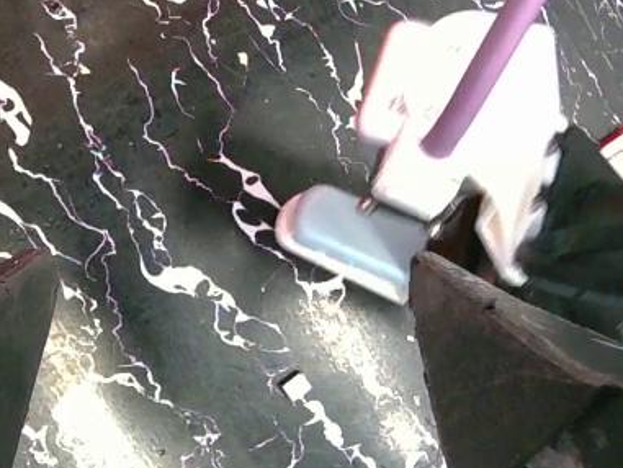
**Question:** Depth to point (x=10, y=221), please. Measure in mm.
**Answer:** Around 302 millimetres.

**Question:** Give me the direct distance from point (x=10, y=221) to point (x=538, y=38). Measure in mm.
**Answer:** Approximately 250 millimetres.

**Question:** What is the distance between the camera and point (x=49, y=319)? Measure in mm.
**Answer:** Roughly 144 millimetres.

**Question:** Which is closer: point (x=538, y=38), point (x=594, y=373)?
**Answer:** Going with point (x=594, y=373).

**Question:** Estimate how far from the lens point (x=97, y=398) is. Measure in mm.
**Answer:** It's about 313 millimetres away.

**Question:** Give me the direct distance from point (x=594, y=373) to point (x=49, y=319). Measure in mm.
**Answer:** About 112 millimetres, straight-line.

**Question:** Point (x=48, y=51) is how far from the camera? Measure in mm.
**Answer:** It's about 308 millimetres away.

